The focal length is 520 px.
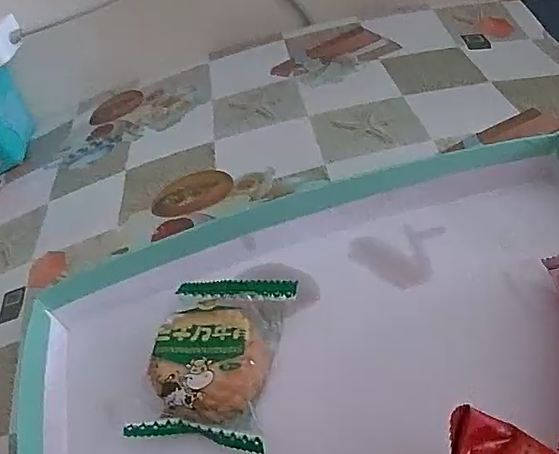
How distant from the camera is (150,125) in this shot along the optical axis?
40.2 cm

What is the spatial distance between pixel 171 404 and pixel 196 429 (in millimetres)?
14

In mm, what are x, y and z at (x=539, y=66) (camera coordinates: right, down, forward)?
(190, -135, 354)

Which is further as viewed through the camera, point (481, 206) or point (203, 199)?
point (203, 199)

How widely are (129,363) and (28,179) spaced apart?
24.6 centimetres

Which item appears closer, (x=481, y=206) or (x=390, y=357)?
(x=390, y=357)

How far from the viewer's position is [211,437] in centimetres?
19.3

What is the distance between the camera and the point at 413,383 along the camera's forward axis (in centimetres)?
19.8

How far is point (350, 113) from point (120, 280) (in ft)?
0.612

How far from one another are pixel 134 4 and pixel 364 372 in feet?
1.265

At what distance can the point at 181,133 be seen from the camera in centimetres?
38.0

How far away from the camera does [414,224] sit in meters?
0.259

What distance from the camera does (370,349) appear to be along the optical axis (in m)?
0.214

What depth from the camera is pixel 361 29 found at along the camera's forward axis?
43.1 centimetres

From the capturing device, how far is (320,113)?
0.355 metres

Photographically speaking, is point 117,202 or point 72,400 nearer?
point 72,400

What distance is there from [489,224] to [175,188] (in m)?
0.193

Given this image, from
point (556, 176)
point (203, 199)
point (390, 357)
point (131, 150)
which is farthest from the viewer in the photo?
point (131, 150)

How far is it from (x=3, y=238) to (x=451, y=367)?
0.328 m

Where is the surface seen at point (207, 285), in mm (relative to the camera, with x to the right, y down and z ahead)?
(-35, 27, 246)

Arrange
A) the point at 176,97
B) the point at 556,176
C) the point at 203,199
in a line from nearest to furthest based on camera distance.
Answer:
the point at 556,176 → the point at 203,199 → the point at 176,97

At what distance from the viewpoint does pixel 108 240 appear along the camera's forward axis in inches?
12.34

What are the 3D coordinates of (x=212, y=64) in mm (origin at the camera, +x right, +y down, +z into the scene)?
(-63, -148, 449)
